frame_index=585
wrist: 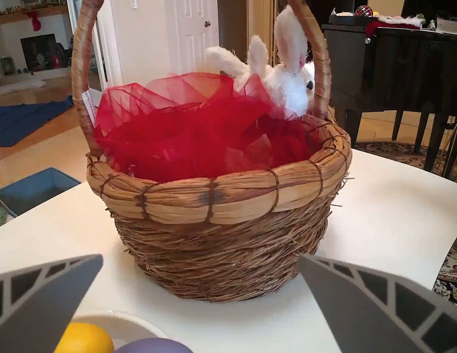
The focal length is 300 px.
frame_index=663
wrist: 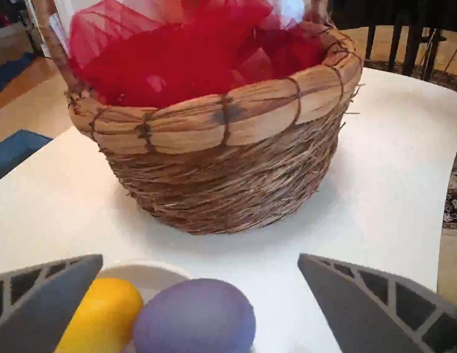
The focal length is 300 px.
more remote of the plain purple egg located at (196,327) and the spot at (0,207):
the spot at (0,207)
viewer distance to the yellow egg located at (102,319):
13 cm
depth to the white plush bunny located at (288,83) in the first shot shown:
30 cm
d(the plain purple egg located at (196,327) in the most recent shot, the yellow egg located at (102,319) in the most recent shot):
5 cm
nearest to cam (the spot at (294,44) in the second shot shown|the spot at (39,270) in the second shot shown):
the spot at (39,270) in the second shot shown
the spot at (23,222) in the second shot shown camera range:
27 cm
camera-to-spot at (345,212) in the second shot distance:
26 cm
